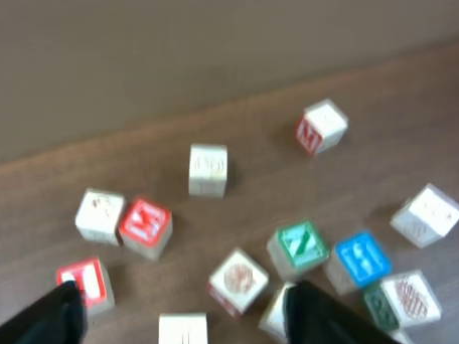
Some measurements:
To blur out the pale cube at (100, 215) for privacy, which half of the image should I blur, left or right? left
Turning the image 90 degrees clockwise, in which half would the pale cube at (100, 215) land, top or bottom? top
